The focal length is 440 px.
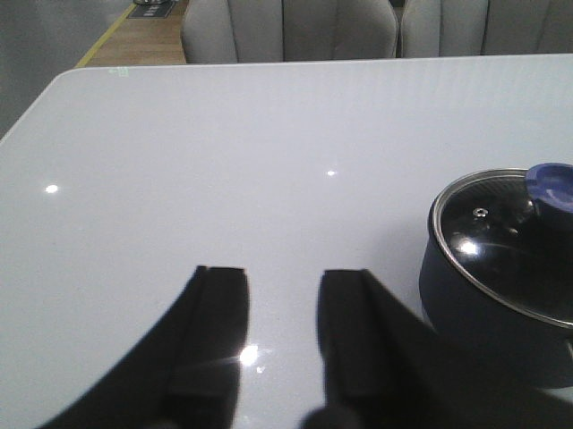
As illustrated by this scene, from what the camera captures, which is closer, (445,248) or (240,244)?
(445,248)

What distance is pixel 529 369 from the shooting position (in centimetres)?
32.4

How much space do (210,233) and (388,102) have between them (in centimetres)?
38.7

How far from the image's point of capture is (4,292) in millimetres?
422

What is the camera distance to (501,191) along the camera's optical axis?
0.395 m

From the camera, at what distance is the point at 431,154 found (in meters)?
0.593

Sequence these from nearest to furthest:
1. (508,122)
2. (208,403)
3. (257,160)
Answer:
(208,403), (257,160), (508,122)

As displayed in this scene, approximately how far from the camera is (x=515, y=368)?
330 mm

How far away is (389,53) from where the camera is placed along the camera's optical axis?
1011 mm

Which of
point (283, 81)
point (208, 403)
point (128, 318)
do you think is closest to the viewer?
point (208, 403)

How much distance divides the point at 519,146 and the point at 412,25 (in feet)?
1.640

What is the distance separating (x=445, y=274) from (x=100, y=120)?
0.557 metres

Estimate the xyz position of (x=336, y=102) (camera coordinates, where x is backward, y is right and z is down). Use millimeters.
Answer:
(-712, 79, -150)

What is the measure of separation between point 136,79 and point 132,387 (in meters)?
0.790

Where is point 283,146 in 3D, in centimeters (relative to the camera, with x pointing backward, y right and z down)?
(-61.4, -0.5, -6.8)

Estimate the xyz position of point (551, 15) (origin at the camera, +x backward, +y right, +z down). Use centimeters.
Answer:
(-104.4, 62.3, -42.3)

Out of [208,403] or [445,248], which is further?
[445,248]

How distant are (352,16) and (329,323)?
1.029 metres

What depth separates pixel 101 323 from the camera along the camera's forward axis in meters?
0.394

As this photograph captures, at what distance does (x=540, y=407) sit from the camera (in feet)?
0.235

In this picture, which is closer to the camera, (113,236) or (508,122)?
(113,236)

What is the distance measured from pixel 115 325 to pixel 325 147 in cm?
35.1

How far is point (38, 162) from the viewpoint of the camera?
1.937 ft
